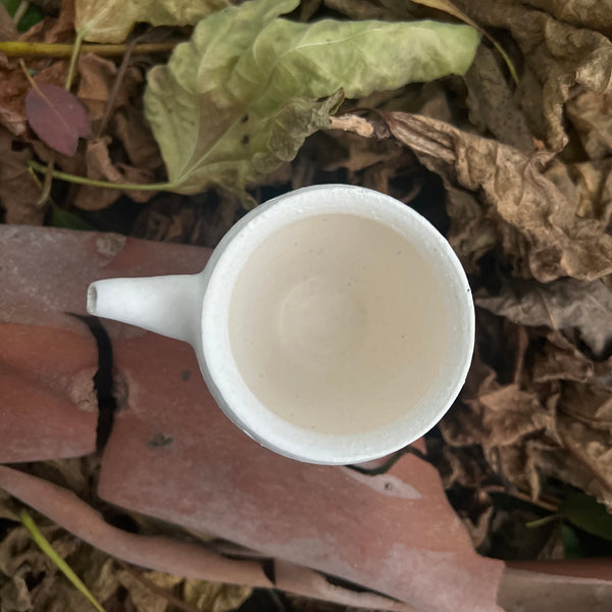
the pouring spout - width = 1.5 cm
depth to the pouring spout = 28.6 cm
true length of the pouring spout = 3.2 cm
